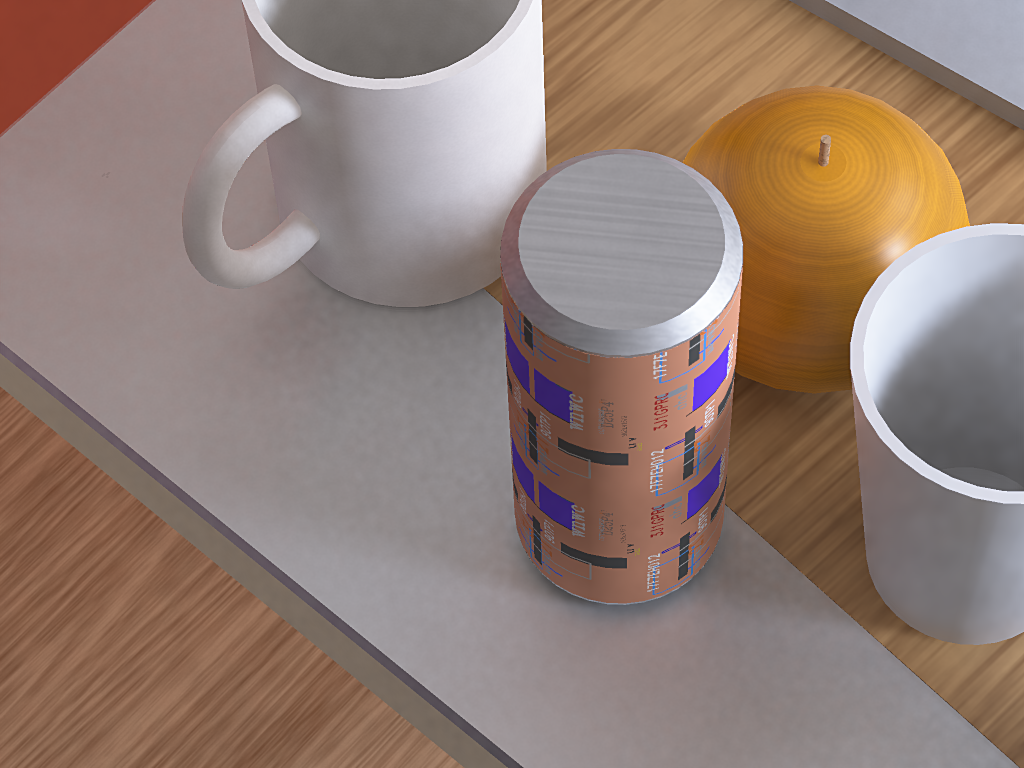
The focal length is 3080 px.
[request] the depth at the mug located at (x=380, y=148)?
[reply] 0.752m
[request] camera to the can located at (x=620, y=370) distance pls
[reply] 0.666m
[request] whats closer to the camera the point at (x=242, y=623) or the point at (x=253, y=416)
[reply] the point at (x=253, y=416)
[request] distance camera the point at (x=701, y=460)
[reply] 0.719m
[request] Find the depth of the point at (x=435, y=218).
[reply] 0.782m
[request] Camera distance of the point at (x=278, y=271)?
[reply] 0.796m
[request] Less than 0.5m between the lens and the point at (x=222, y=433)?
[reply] no
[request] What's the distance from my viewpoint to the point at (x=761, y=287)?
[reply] 0.750m
